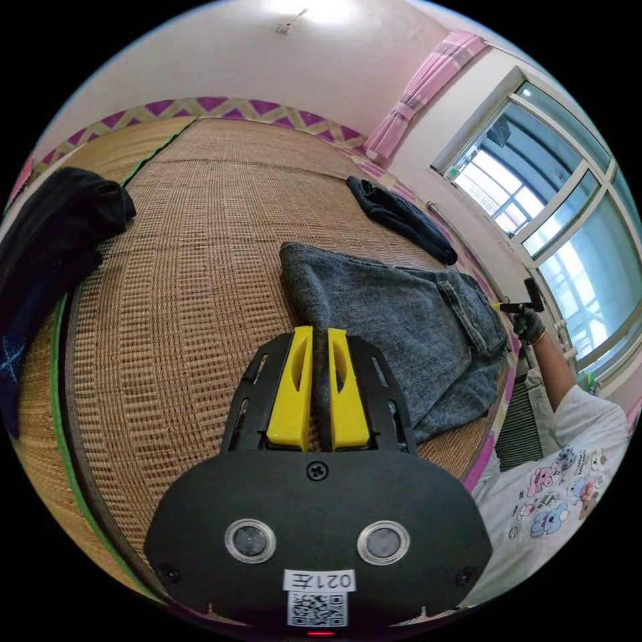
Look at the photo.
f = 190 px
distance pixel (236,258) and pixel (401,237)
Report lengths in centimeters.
46.5 centimeters.
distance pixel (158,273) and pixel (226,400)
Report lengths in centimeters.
17.2 centimeters.
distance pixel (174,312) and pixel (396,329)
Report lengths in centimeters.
30.0 centimeters.
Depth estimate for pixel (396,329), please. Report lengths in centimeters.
28.5 centimeters.
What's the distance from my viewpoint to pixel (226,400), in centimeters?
15.3 centimeters.
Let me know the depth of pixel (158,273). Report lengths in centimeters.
16.9 centimeters.
